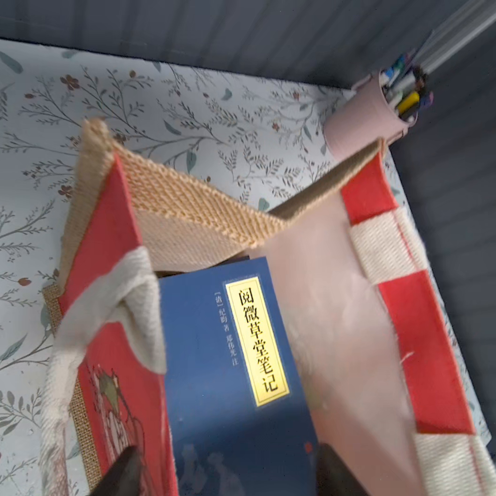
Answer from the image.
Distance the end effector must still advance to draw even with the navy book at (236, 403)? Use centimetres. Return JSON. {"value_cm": 9.5}
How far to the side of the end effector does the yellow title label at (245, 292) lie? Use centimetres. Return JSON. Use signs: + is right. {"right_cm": 1.5}
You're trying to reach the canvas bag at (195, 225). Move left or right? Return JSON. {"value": "left"}
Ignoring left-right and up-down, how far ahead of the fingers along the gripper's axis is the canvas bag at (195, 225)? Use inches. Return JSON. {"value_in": 3.2}
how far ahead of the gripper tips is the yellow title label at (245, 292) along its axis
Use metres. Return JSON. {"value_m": 0.145}
